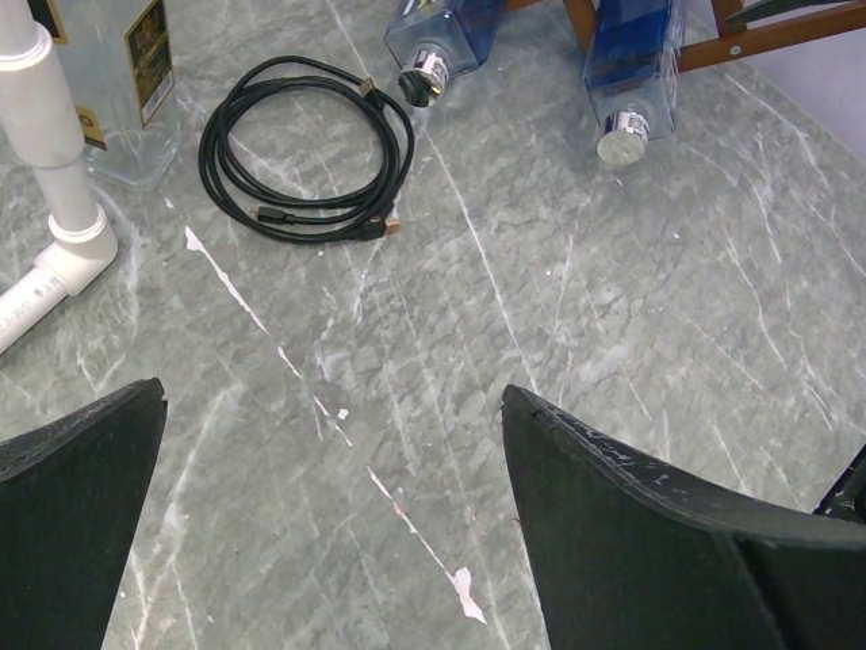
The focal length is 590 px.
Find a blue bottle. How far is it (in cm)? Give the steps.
Location: (443, 30)
Opposite edges: (391, 53), (487, 53)
Apparent span = 487 - 391 = 96 px
Real span ≈ 7.2 cm
Distance = focal length * real span / apparent span = 590 * 7.2 / 96 = 44.2 cm
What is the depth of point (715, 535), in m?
0.061
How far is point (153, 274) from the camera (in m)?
0.404
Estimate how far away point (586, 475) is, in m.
0.094
